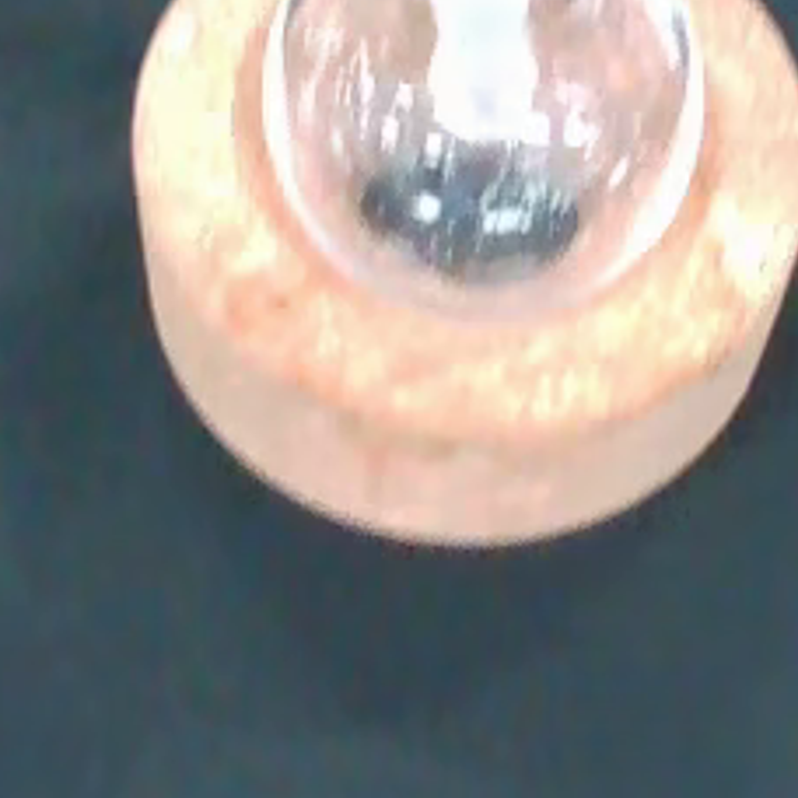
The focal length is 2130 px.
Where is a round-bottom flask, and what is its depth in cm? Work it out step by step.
Location: (481, 96)
Edges: (275, 24), (685, 14)
Span in pixels = sqrt((685 - 275)^2 + (24 - 14)^2) = 410 px
True span ≈ 4.6 cm
Depth = focal length * true span / span in pixels = 2130 * 4.6 / 410 = 23.9 cm
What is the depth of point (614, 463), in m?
0.241
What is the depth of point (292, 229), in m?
0.233
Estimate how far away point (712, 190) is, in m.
0.243
